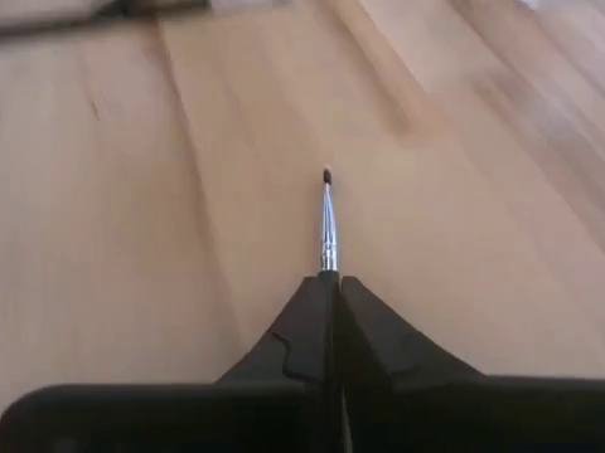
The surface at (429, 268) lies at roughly 13 cm from the camera.
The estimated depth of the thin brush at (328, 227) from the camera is 14 cm.
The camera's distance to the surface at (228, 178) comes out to 14 cm.
